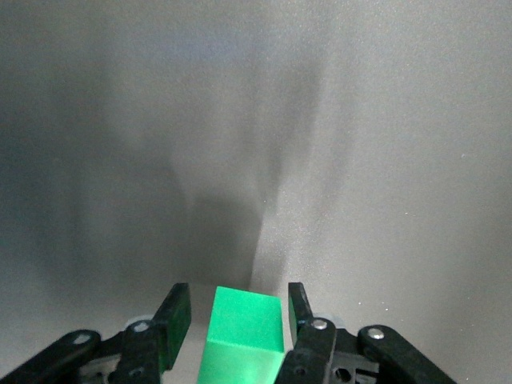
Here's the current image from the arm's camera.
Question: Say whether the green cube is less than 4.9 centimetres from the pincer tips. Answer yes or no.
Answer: yes

